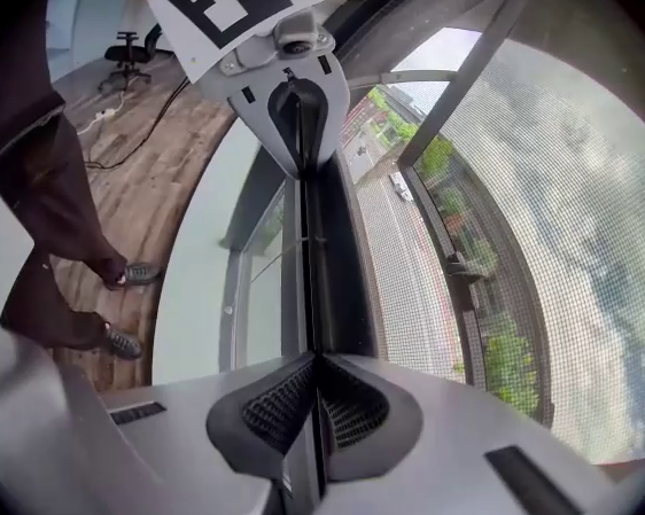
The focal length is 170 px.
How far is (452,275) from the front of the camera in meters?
0.313

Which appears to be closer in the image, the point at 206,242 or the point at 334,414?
the point at 334,414

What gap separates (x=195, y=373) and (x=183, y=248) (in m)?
0.653

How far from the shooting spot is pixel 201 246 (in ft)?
2.795

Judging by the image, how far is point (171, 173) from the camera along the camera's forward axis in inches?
37.76

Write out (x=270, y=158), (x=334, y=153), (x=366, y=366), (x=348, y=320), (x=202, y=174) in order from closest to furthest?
(x=366, y=366) < (x=348, y=320) < (x=334, y=153) < (x=270, y=158) < (x=202, y=174)

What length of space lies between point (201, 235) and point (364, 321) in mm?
1062

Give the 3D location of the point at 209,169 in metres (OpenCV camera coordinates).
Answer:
(-0.828, -0.664, 1.074)

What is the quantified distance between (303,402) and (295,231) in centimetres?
12.5

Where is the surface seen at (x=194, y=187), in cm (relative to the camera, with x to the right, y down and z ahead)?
(-90.7, -51.1, 102.7)

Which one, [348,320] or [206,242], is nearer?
[348,320]

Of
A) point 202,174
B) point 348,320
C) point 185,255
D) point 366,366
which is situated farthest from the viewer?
point 202,174

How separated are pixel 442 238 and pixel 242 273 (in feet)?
2.996

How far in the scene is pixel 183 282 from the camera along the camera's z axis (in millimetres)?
740

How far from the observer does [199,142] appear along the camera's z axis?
1.201 metres

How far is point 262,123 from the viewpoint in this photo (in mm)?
118

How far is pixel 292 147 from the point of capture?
14.3 centimetres

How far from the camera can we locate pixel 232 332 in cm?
79.8

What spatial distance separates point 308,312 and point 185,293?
0.929 metres

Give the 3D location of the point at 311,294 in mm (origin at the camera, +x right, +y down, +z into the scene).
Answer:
(-8, 27, 124)

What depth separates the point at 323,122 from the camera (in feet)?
0.427

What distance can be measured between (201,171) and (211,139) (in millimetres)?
498
